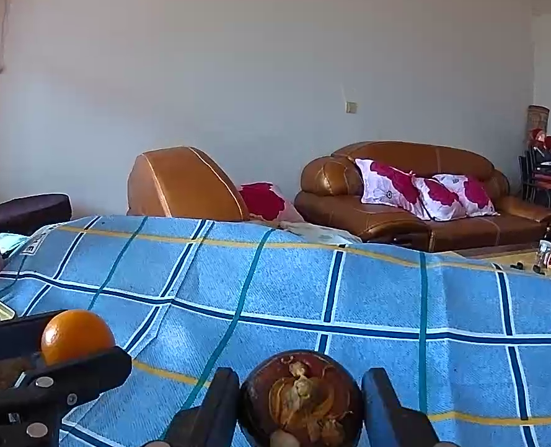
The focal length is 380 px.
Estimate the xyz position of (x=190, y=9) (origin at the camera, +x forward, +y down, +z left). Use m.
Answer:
(2.221, -1.451, 0.575)

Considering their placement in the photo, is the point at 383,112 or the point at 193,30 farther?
the point at 383,112

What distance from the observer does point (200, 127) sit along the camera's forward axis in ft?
8.118

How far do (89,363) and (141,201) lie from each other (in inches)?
60.89

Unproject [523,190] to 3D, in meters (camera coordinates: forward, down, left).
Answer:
(3.283, -0.419, -2.498)

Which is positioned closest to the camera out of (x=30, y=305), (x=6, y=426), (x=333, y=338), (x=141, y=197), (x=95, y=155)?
(x=6, y=426)

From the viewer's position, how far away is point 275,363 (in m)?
0.111

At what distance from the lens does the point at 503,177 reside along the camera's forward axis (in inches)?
123.21

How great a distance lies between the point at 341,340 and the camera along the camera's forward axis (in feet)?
0.926

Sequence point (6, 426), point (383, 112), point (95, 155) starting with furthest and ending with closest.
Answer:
point (383, 112) → point (95, 155) → point (6, 426)

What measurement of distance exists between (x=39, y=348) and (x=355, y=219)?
2.040 m

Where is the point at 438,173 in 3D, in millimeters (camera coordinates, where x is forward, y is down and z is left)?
(2803, -430, -1273)

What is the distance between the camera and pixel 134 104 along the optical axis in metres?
2.273

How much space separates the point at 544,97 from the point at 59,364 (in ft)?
15.663

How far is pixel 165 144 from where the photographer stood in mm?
2417

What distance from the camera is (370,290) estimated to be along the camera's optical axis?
30.6 cm

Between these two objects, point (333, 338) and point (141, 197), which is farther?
point (141, 197)

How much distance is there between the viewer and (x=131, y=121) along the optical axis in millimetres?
2294

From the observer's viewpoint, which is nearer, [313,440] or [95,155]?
[313,440]

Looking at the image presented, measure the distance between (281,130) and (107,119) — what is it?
1200 mm

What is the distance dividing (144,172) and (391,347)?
1396 millimetres

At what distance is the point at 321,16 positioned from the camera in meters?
2.543

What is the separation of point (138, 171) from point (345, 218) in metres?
1.178
